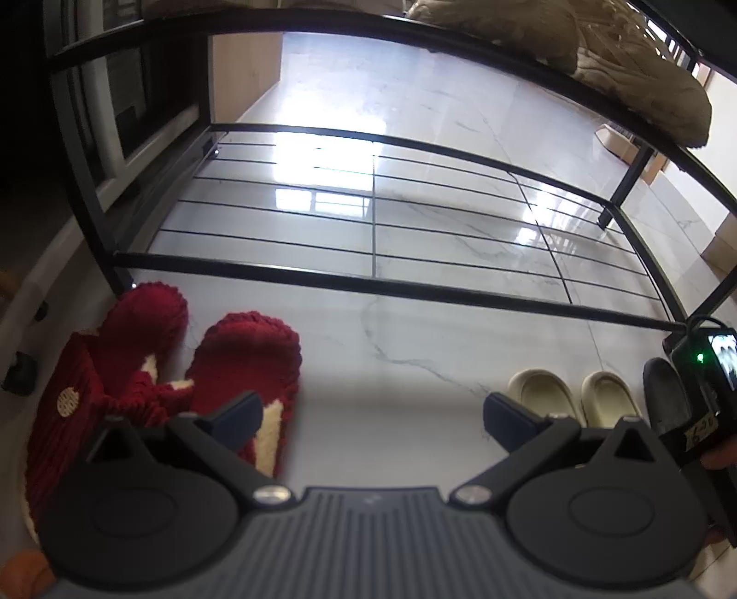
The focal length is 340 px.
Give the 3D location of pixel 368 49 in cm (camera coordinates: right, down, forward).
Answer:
(-1.5, -126.9, 129.1)

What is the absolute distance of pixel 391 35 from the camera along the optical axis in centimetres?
13.6

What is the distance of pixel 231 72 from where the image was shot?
478 millimetres

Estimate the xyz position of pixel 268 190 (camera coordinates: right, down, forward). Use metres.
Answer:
(-0.145, -0.171, 0.443)

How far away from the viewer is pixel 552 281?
1.429ft

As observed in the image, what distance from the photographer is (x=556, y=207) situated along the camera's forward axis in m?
0.574

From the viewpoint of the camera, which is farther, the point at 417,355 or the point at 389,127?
the point at 389,127

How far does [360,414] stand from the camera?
0.927 feet

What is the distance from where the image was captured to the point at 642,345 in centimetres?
39.7

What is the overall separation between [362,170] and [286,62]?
846 millimetres

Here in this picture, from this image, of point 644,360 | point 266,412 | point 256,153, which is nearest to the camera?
point 266,412

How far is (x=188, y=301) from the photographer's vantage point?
1.041 ft

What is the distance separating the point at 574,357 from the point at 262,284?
37.2 centimetres

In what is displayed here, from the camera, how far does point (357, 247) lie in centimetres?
40.3

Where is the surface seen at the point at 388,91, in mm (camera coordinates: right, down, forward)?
(49, -631, 832)

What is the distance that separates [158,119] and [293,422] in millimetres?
487

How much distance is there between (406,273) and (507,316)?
5.14 inches

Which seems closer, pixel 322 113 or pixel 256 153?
pixel 256 153

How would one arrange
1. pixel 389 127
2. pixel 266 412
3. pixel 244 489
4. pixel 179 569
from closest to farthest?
pixel 179 569 < pixel 244 489 < pixel 266 412 < pixel 389 127

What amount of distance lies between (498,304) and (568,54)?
0.779 feet

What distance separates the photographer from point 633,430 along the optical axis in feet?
0.241

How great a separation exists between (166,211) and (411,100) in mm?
728

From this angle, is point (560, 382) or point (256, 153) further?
point (256, 153)
